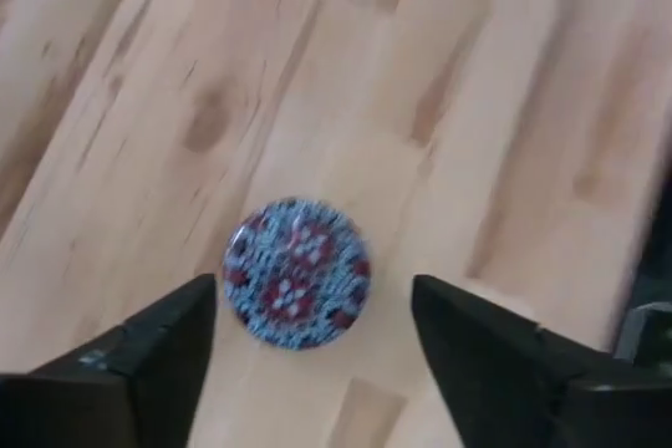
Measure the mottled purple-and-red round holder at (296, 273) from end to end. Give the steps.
Physical size ≈ 6.1 cm
Endpoints: (296, 199), (296, 350)
Size in the image = 350 - 199 = 151 px
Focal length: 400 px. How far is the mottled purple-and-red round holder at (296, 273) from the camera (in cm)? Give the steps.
Depth = focal length × physical size / size in the image = 400 × 6.1 / 151 = 16.2 cm
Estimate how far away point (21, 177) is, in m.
0.185
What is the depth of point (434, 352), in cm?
9.2
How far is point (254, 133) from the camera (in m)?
0.206
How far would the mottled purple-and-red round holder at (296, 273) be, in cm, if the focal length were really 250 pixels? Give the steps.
Depth = focal length × physical size / size in the image = 250 × 6.1 / 151 = 10.1 cm
